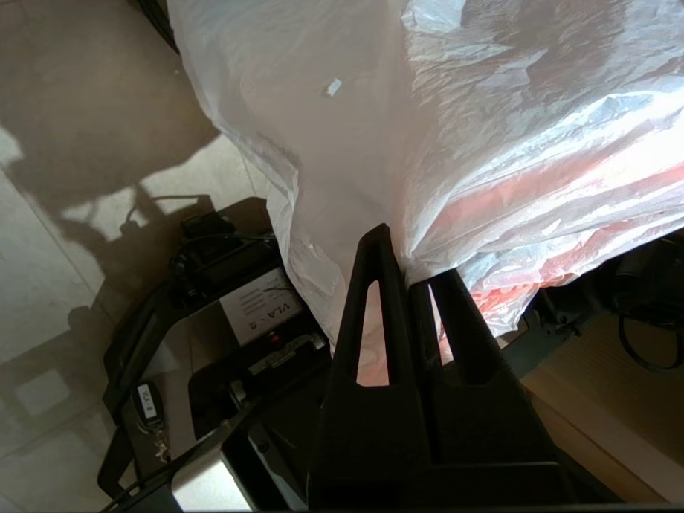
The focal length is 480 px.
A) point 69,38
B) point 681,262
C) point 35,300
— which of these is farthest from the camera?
point 35,300

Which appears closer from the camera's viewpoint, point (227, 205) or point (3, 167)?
point (3, 167)

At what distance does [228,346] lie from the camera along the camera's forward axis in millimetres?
648

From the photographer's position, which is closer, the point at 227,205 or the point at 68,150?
the point at 68,150

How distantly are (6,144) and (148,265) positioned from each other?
0.255m

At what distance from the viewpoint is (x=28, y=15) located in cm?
57.5

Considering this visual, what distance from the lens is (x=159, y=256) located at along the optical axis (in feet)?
2.605

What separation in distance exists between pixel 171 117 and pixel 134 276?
259 mm

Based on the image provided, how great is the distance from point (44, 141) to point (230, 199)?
272 millimetres

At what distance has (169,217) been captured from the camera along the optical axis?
0.773m

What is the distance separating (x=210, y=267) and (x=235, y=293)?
4.7 centimetres

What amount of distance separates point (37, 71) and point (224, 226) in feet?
0.987

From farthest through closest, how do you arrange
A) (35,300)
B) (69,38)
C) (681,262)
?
(35,300)
(69,38)
(681,262)

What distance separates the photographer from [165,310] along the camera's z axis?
1.938ft

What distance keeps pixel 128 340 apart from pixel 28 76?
1.142ft

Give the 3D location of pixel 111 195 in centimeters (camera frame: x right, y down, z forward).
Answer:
(-33.4, -8.8, 71.2)

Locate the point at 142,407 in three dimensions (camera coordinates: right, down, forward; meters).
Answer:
(-0.251, 0.191, 0.616)

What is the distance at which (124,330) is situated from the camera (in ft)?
2.652

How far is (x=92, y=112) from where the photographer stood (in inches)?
25.70

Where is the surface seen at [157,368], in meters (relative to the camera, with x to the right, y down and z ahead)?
(-0.230, 0.140, 0.610)

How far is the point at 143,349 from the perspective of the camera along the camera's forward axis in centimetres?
60.3

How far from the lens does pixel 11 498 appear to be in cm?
83.7

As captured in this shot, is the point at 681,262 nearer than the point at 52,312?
Yes
